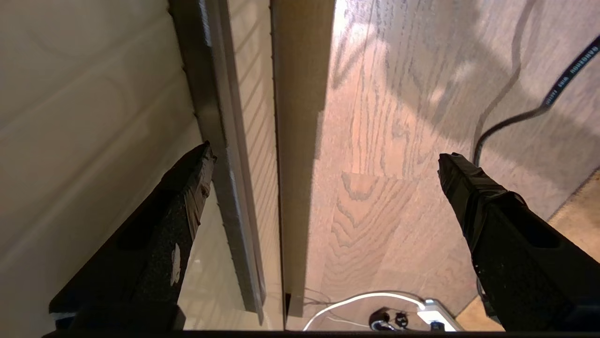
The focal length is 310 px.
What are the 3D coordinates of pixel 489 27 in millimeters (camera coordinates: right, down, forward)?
(207, -157, 335)

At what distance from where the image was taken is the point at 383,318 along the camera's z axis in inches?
35.65

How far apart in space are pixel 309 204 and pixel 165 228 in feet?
1.707

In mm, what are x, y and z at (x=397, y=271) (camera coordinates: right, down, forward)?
(230, 239, 733)

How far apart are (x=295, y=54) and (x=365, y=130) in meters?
0.152

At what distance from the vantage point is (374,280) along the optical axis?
2.570 ft

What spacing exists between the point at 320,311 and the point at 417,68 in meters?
0.823

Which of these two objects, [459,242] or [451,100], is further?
[459,242]

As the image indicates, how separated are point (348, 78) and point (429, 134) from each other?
0.151m

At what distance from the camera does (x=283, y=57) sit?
15.40 inches

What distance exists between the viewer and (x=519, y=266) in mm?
85

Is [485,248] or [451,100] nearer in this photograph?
[485,248]

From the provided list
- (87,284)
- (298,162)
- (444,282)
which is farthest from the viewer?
(444,282)

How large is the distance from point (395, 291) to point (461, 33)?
0.665 metres

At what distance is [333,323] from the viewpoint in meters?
1.024

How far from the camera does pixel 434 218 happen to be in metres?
0.578

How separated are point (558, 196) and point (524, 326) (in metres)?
0.548

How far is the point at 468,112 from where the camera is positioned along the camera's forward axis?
413 mm

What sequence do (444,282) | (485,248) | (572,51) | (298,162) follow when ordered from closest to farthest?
(485,248)
(572,51)
(298,162)
(444,282)

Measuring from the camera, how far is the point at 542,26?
0.330 meters

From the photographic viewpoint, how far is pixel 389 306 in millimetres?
874

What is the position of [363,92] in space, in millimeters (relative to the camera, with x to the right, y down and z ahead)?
(84, -106, 411)

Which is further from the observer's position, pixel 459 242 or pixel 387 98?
pixel 459 242
